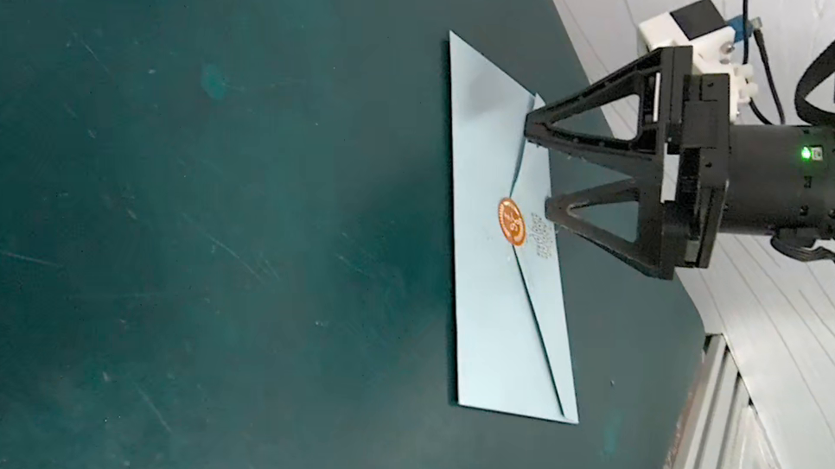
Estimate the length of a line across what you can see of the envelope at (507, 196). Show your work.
Physical size ≈ 21.6 cm
Edges: (501, 70), (518, 414)
Size in the image = sqrt((518 - 501)^2 + (414 - 70)^2) = 344 px
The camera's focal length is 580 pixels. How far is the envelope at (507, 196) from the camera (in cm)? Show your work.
Distance from the camera = focal length * physical size / size in the image = 580 * 21.6 / 344 = 36.4 cm
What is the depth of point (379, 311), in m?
0.267
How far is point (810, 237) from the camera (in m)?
0.287
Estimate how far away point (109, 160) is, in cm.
19.9
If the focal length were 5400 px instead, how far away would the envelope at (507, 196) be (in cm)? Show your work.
Distance from the camera = focal length * physical size / size in the image = 5400 * 21.6 / 344 = 339.1 cm
